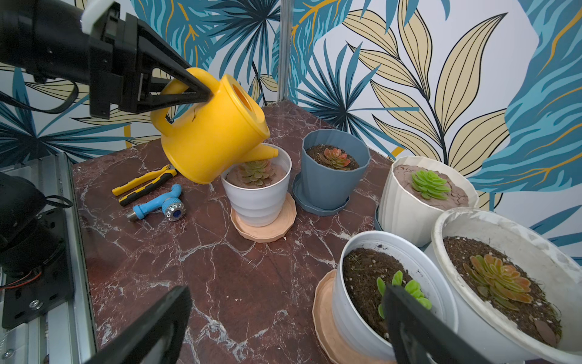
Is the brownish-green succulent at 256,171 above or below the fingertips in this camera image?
above

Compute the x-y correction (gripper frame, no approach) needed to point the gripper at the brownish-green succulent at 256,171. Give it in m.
0.05 m left and 0.06 m down

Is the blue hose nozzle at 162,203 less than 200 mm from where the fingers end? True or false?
false

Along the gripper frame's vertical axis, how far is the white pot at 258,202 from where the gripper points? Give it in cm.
9 cm down

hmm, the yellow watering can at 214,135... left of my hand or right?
left

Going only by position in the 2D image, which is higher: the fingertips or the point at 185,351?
the fingertips

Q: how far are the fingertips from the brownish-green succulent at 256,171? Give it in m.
0.28 m

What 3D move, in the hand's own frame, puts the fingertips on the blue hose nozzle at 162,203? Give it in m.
0.25 m left, 0.14 m down and 0.29 m forward

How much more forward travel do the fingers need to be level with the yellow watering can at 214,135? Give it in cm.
19 cm

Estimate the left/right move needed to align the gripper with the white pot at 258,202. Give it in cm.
5 cm left

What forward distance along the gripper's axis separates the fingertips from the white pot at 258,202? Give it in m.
0.22 m

